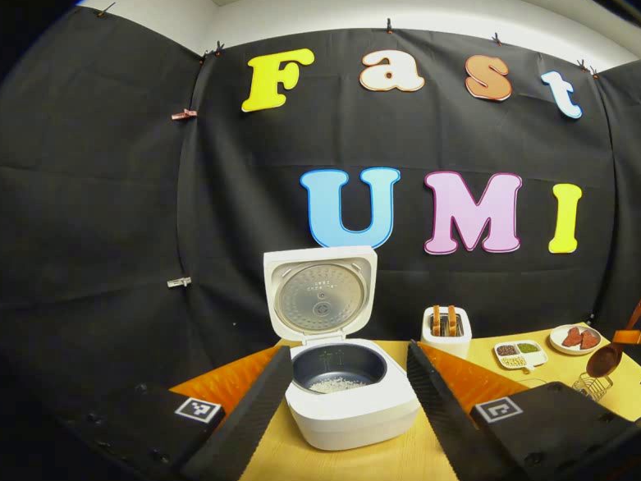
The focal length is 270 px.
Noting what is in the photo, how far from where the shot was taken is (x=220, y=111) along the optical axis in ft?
2.913

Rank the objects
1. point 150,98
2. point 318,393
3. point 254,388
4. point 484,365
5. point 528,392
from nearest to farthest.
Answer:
point 528,392 → point 254,388 → point 318,393 → point 484,365 → point 150,98

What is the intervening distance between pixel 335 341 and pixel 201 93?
46.06 inches

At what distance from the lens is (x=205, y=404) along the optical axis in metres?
0.075

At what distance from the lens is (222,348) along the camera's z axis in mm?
1007

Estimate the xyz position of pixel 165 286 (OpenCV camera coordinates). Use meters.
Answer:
(-0.587, 0.203, 0.852)

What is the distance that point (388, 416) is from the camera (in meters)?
0.320

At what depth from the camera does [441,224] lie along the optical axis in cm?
79.8

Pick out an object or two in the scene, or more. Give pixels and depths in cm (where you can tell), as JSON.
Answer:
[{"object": "white rice cooker", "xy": [352, 413], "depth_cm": 31.3}, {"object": "spoon", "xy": [608, 355]}, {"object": "little rice", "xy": [336, 382], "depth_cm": 56.0}, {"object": "wire chopstick holder", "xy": [590, 386]}]

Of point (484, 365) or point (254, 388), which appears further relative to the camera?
point (484, 365)

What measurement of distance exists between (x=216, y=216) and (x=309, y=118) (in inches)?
21.30

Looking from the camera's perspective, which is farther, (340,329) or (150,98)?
(150,98)

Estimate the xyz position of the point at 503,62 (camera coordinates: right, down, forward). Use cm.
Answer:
(69.6, -78.7, 59.8)

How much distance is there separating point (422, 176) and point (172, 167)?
928 millimetres

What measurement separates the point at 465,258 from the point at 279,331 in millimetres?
647

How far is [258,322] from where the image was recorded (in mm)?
1004

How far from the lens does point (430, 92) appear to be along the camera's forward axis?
0.728 m

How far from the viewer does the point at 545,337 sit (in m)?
0.599
